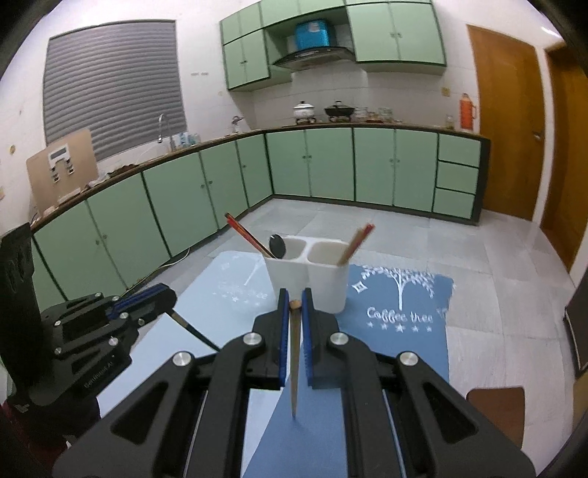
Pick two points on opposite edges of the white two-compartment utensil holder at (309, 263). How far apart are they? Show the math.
Real span ≈ 14.1 cm
Edge pixels: (267, 269), (347, 278)
Span in the image = √((347 - 267)² + (278 - 269)²) = 81 px
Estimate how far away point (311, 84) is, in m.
2.107
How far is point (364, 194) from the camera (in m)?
1.972
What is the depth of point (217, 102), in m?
2.120
